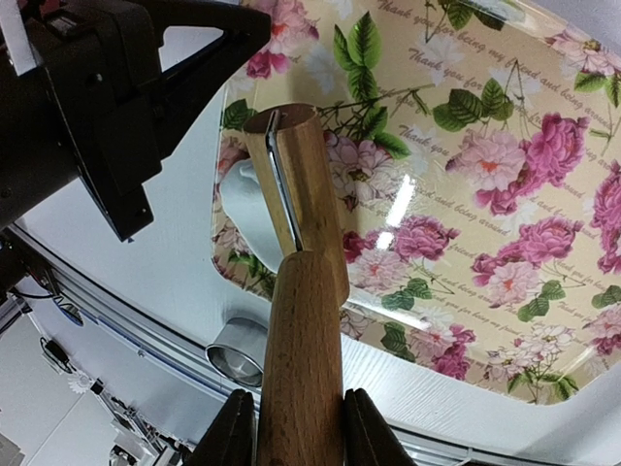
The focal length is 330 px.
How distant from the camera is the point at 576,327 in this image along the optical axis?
166mm

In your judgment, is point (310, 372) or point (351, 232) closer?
point (310, 372)

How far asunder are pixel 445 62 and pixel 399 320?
0.164 metres

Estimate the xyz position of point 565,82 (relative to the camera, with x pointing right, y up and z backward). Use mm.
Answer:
(116, 67, -106)

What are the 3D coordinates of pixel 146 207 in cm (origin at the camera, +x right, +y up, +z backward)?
(-5.2, 0.9, -10.3)

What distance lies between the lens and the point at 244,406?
0.250ft

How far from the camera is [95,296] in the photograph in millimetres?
373

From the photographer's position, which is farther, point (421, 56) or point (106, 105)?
point (421, 56)

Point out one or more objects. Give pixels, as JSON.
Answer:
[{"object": "dough", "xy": [245, 206]}]

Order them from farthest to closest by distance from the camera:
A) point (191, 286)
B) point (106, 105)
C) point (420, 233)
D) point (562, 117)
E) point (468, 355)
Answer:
1. point (191, 286)
2. point (468, 355)
3. point (420, 233)
4. point (562, 117)
5. point (106, 105)

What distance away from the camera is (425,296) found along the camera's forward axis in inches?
7.81

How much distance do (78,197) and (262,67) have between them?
0.248 m

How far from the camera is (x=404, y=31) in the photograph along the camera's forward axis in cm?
12.4

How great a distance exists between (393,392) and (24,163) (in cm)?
30.3

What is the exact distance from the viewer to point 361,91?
146mm

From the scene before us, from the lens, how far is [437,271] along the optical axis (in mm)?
185

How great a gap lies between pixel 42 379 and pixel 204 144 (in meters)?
1.622

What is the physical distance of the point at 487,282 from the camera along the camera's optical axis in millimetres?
176
